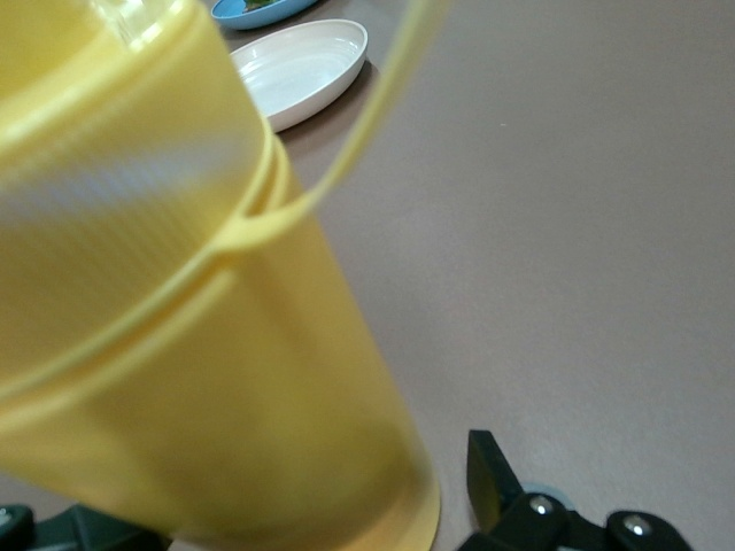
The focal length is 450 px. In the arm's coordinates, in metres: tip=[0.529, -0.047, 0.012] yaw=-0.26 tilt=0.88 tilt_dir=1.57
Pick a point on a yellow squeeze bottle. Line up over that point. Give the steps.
Yellow squeeze bottle: pixel (173, 299)
Where the gripper would land: (341, 439)
Offset right in the picture ≈ 0.010 m, after correcting for the viewing angle (in raw pixels, the point is left of the landing spot)
Offset up in the picture ≈ -0.017 m, after correcting for the viewing angle (in raw pixels, the point is above the landing spot)
Picture right, in the arm's axes = (cos(yaw), sin(yaw)) = (cos(-0.26), sin(-0.26)) = (0.966, -0.257)
Picture up, in the arm's axes = (-sin(yaw), cos(yaw)) = (0.257, 0.966)
Move = offset right × picture right + offset up × picture up = 0.010 × (0.966, -0.257) + (-0.017) × (0.257, 0.966) = (0.005, -0.019) m
New position = tip + move = (0.529, -0.047) + (0.005, -0.019) = (0.534, -0.066) m
Length of the move = √(0.005² + (-0.019)²) = 0.01965 m
Lined up to begin with (within 0.02 m)? 0.01965 < 0.02, so yes
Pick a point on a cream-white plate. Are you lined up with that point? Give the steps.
Cream-white plate: pixel (301, 69)
Where the gripper would land: (341, 439)
Offset right in the picture ≈ -0.059 m
Offset up in the picture ≈ 0.385 m
Picture right, in the arm's axes = (cos(yaw), sin(yaw)) = (cos(-0.26), sin(-0.26)) = (0.966, -0.257)
Picture up, in the arm's axes = (-sin(yaw), cos(yaw)) = (0.257, 0.966)
Move = offset right × picture right + offset up × picture up = -0.059 × (0.966, -0.257) + 0.385 × (0.257, 0.966) = (0.042, 0.387) m
New position = tip + move = (0.529, -0.047) + (0.042, 0.387) = (0.571, 0.340) m
Length of the move = √(0.042² + 0.387²) = 0.389 m
Lined up (within 0.02 m)? 0.389 ≥ 0.02, so no
